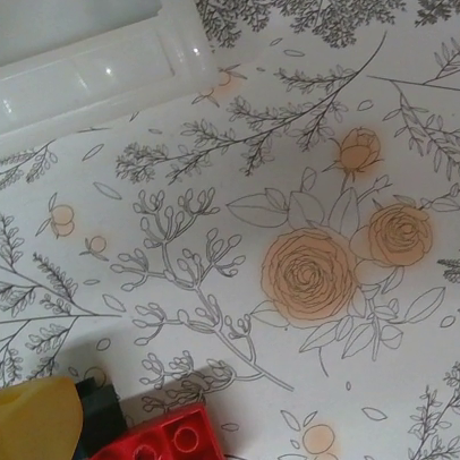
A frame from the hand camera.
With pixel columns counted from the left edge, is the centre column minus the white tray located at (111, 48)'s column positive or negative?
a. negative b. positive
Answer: b
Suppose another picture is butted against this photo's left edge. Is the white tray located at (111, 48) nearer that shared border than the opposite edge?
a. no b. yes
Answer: b
